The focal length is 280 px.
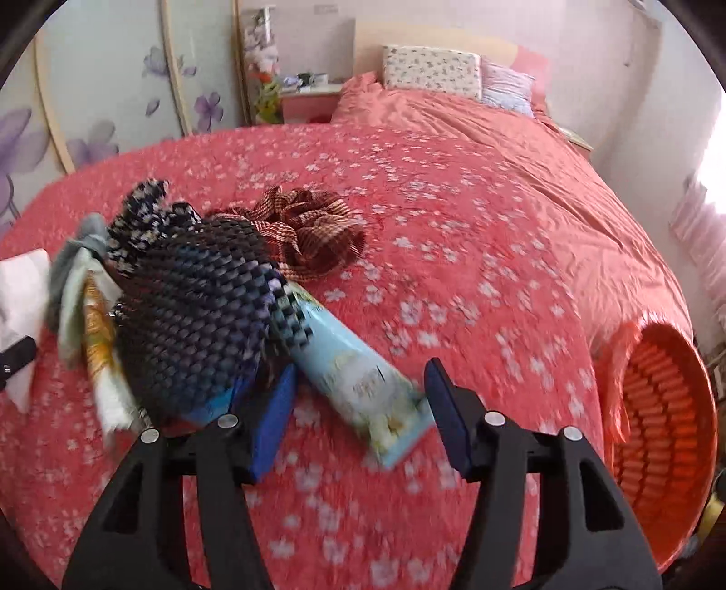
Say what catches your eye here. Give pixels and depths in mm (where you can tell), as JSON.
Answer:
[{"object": "orange basket", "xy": [663, 454]}, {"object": "dark woven cloth", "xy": [200, 318], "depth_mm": 94}, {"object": "pale blue wrapper", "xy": [350, 372], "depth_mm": 108}]

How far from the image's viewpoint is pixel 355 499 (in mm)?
96

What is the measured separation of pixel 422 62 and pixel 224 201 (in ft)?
6.158

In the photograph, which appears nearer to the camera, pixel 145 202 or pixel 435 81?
pixel 145 202

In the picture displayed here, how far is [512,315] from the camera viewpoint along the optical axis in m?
0.153

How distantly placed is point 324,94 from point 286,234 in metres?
1.818

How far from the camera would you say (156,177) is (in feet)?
0.820

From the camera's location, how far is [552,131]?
129.7 centimetres

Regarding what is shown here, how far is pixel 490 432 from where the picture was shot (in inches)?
2.67

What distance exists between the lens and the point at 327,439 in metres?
0.112

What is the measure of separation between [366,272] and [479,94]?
1980 mm

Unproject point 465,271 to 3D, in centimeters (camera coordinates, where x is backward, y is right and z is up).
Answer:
(-17.2, 6.7, 1.6)

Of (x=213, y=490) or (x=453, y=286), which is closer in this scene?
(x=213, y=490)

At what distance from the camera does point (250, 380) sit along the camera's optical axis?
0.322 ft

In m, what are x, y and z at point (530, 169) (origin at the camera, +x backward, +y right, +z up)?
(-0.876, 0.663, 0.502)

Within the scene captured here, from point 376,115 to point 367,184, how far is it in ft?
3.578

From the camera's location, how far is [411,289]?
0.161 metres

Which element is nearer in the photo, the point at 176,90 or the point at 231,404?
the point at 231,404
